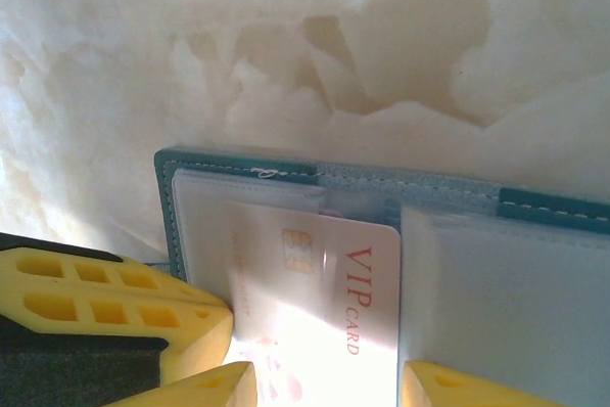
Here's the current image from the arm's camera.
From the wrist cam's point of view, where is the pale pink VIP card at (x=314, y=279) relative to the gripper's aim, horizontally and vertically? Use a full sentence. Lining up the fingers on the pale pink VIP card means moving them 0.4cm to the left and 1.4cm up.
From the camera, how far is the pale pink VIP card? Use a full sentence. The scene depth at the pale pink VIP card is 10.6cm.
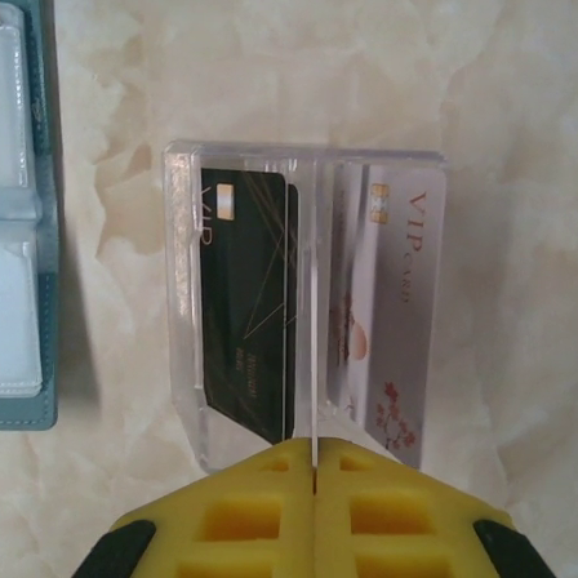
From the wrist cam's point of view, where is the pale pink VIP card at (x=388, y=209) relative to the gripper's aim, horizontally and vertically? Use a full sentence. Lining up the fingers on the pale pink VIP card means moving them 2.1cm to the right and 2.7cm up.
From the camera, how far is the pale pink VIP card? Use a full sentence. The scene depth at the pale pink VIP card is 14.2cm.
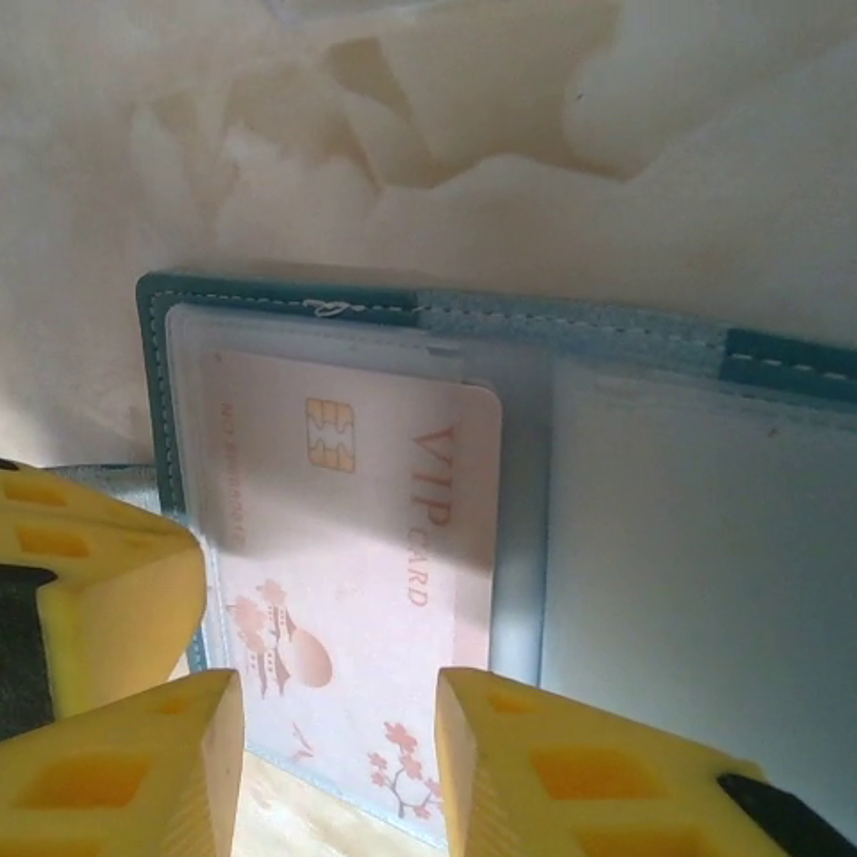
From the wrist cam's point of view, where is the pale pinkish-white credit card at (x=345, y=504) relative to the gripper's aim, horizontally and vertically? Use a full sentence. Lining up the fingers on the pale pinkish-white credit card means moving them 0.1cm to the right and 1.1cm up.
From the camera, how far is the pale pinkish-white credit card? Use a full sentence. The scene depth at the pale pinkish-white credit card is 11.8cm.
